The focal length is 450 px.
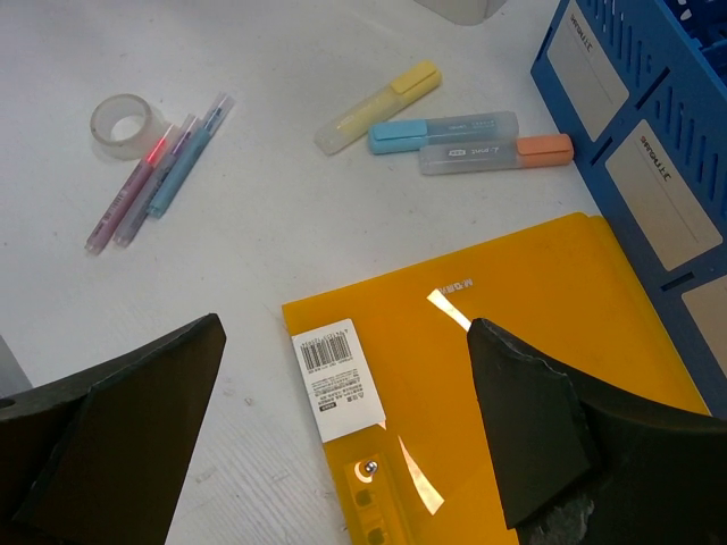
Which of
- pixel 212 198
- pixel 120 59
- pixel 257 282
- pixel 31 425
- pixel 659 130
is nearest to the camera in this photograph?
pixel 31 425

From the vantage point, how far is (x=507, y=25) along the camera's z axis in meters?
0.40

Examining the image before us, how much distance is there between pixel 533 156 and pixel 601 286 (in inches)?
4.28

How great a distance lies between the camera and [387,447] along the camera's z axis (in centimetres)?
27.5

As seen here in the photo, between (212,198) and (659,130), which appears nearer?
(659,130)

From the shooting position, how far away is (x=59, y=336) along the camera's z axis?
0.31 m

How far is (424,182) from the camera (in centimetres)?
34.6

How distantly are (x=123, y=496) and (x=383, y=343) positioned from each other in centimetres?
22.0

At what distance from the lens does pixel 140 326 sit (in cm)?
31.5

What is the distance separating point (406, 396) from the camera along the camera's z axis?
11.38 inches

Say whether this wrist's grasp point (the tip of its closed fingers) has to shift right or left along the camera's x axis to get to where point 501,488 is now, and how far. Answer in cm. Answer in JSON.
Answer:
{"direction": "right", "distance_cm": 4.3}

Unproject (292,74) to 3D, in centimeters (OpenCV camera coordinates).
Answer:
(-6.2, -17.7, 38.3)

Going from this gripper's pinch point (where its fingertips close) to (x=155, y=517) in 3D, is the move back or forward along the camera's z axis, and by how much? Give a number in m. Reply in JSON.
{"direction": "back", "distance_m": 0.045}

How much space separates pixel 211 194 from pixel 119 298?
0.336 feet

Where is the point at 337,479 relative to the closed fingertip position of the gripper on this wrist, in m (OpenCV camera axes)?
(-0.009, 0.104, 0.118)

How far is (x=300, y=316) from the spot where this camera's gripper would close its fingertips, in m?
0.16

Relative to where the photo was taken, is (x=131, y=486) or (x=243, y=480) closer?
(x=131, y=486)

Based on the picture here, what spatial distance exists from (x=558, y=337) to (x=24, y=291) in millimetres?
387

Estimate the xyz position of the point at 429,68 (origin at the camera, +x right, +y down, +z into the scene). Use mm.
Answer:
(54, -172, 361)

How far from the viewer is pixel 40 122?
0.38m

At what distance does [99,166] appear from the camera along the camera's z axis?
359mm

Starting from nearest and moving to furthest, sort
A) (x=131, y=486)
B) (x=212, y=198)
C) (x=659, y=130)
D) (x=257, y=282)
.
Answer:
(x=131, y=486) < (x=659, y=130) < (x=257, y=282) < (x=212, y=198)

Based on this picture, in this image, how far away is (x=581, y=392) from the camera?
8.6 centimetres

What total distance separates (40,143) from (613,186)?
1.486ft

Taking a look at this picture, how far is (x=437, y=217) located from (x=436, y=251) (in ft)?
0.09

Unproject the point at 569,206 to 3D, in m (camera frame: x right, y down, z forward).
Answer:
(0.157, -0.056, 0.337)

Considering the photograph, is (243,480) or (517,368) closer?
(517,368)
